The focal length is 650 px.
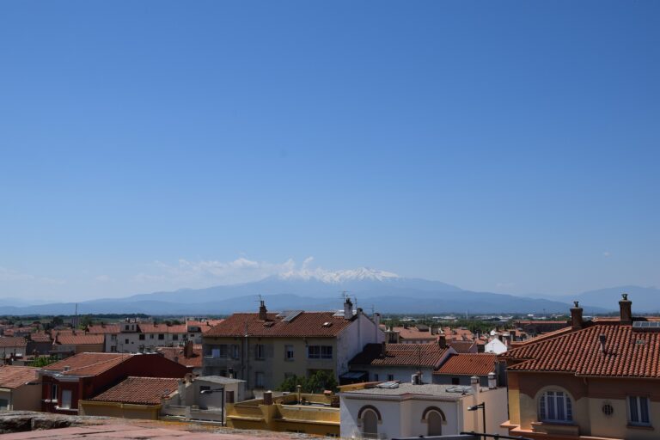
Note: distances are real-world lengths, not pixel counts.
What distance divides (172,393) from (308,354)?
17.9 metres

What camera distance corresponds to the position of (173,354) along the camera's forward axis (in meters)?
71.4

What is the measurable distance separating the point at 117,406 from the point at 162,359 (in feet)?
30.2

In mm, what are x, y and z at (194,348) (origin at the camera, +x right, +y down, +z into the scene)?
(-15669, 14873, 75062)

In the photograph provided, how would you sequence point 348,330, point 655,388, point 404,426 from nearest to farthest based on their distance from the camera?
1. point 655,388
2. point 404,426
3. point 348,330

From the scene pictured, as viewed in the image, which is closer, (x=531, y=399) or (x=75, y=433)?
(x=75, y=433)

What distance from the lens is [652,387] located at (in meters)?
22.7

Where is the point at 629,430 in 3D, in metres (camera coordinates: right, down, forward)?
(10.69, 7.50, 23.14)

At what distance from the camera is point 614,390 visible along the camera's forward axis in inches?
925

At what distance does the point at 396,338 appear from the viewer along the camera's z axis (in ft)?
235

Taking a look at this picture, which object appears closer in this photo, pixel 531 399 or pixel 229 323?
pixel 531 399

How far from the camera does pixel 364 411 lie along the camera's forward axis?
3109 cm

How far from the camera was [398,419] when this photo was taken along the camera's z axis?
98.7ft

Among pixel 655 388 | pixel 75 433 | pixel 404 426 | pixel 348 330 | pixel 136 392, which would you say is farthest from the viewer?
pixel 348 330

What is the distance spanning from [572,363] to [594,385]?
3.76ft

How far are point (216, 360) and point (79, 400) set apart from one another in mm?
19256

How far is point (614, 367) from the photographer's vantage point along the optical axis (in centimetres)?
2370

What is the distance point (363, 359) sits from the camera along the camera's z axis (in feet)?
175

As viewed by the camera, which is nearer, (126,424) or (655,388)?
(126,424)

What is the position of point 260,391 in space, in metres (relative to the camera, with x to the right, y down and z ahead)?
(-5.46, 13.54, 51.22)

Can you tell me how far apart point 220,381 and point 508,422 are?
18762 mm

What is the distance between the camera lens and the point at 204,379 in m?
39.1

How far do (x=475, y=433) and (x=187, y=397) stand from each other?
34044mm
